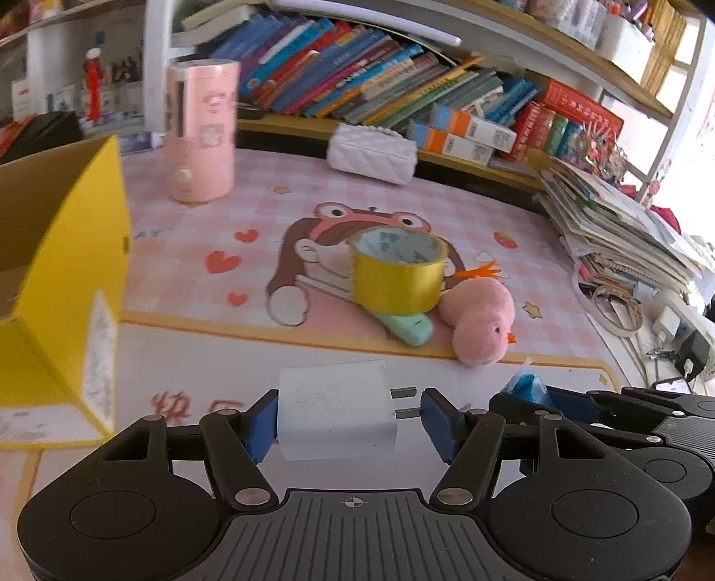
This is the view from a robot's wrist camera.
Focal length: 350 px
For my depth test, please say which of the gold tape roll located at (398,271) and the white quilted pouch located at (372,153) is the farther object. white quilted pouch
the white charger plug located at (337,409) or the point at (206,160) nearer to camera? white charger plug located at (337,409)
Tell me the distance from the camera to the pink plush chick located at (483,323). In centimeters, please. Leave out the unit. 25.0
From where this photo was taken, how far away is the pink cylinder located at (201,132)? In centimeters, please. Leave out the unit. 31.0
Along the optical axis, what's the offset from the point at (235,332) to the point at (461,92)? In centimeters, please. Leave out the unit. 27.3
